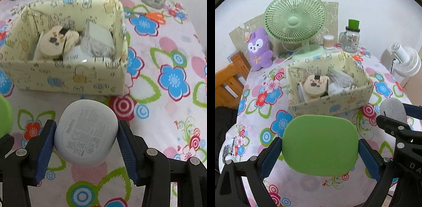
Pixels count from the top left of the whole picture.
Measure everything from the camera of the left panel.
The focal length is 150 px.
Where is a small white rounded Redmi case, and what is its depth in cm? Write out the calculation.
Location: (86, 133)
Edges: (59, 120), (112, 146)
Apparent size = sqrt((112 - 59)**2 + (146 - 120)**2) = 59 px
Actual size ~ 4.4 cm
Distance = focal length * actual size / apparent size = 150 * 4.4 / 59 = 11.2 cm
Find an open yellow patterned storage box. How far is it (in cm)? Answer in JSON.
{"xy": [63, 75], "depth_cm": 21.1}
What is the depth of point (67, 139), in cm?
10.3
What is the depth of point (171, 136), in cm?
23.3
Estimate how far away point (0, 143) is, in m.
0.102
